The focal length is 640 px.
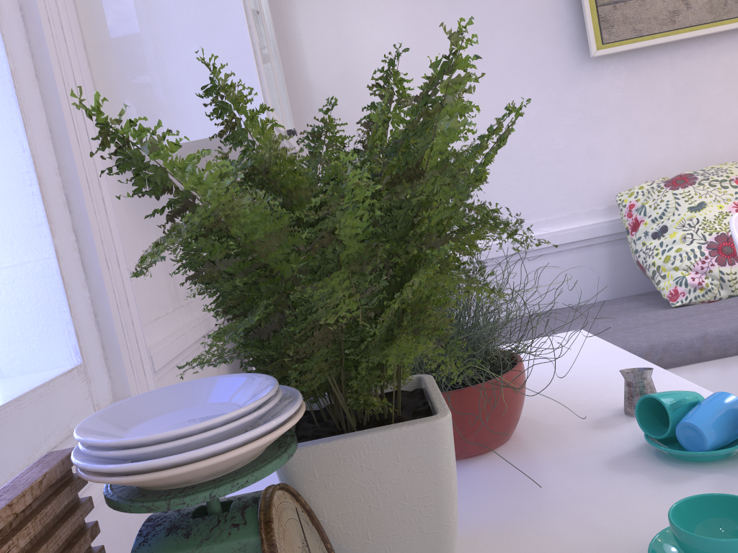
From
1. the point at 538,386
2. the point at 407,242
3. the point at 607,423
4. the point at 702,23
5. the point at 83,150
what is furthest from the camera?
the point at 702,23

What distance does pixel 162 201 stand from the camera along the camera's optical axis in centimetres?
188

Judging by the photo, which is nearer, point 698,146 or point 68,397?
point 68,397

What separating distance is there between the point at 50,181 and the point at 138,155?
976mm

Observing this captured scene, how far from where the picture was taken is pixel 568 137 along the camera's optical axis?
8.16ft

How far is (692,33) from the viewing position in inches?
94.3

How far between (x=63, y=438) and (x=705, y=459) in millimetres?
1007

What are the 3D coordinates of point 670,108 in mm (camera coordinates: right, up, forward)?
(1173, 655, 2486)

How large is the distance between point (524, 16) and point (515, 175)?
1.98ft

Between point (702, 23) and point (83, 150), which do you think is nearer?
point (83, 150)

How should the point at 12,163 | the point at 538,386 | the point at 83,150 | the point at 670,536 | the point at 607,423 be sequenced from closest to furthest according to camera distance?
the point at 670,536
the point at 607,423
the point at 538,386
the point at 12,163
the point at 83,150

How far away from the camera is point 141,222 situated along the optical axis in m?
1.66

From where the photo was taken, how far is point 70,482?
44 cm

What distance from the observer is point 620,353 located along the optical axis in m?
1.24

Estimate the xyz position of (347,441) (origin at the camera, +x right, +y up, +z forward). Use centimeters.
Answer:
(-2, -14, 55)

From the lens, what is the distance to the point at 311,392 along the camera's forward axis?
604mm

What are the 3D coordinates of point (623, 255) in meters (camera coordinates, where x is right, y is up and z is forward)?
(1.01, 0.08, 2.53)

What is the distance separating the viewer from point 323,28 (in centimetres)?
243

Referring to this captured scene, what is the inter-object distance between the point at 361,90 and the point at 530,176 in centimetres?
74

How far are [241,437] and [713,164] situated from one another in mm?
2605

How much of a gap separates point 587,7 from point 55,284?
208 cm

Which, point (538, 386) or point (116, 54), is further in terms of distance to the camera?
point (116, 54)

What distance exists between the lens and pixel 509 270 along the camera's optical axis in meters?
2.53
